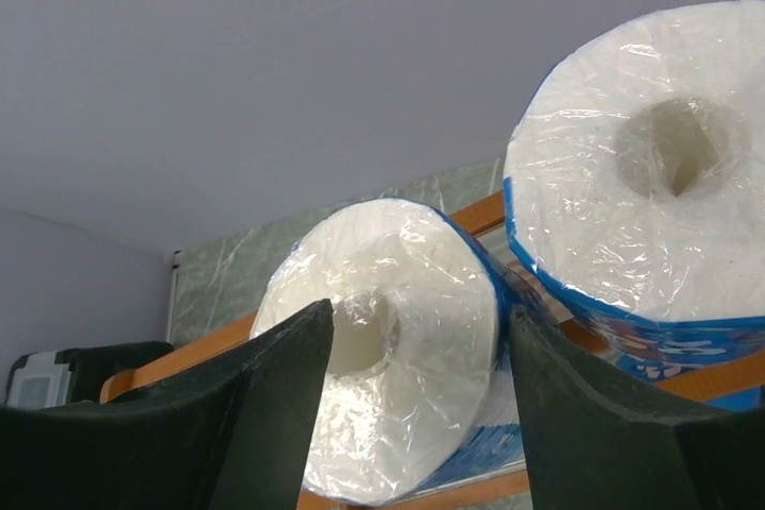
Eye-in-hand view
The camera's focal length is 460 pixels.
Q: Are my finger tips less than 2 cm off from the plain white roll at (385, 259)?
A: No
